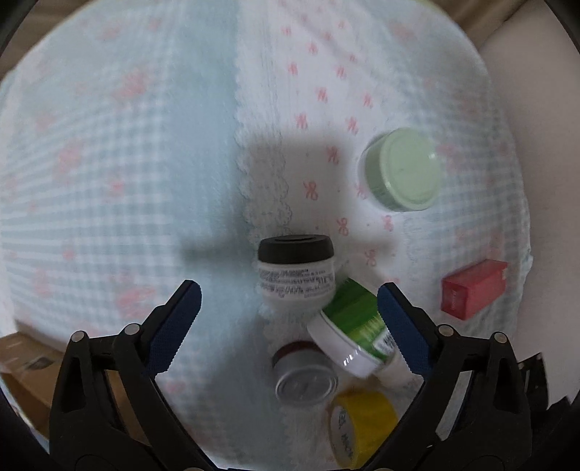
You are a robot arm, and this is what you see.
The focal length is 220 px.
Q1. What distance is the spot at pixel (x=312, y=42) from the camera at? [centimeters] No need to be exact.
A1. 18 centimeters.

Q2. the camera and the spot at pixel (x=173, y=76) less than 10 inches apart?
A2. Yes.

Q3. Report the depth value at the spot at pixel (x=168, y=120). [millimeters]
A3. 158 millimeters.

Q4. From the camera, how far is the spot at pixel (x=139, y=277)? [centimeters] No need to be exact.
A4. 16 centimeters.

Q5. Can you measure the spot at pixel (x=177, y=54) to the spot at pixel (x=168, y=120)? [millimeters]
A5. 83 millimeters.

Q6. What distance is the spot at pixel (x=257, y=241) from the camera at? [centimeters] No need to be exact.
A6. 17 centimeters.

